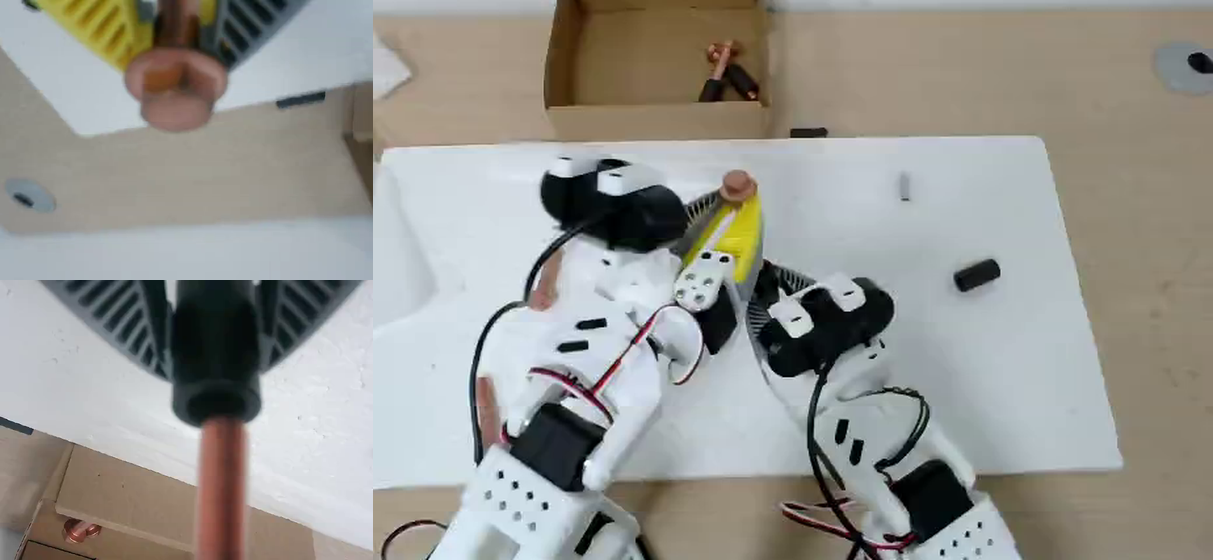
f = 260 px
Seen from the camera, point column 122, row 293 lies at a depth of 2.0 in.
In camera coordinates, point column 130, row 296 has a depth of 2.1 in.
